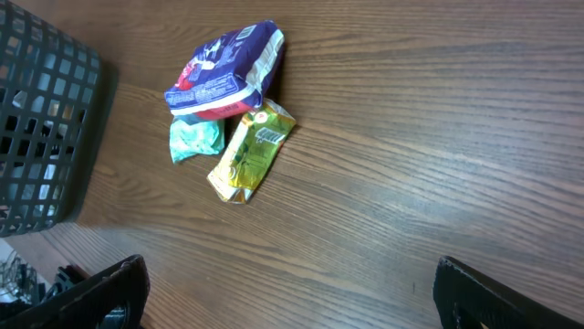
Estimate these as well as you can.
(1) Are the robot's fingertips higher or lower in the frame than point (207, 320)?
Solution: Higher.
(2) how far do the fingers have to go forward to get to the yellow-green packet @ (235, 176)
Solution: 0.249 m.
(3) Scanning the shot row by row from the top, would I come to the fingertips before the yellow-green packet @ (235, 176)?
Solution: No.
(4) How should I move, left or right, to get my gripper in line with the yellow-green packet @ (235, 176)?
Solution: Left.
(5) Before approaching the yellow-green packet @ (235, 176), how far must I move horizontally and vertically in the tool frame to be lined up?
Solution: Left by 0.067 m, then down by 0.094 m.
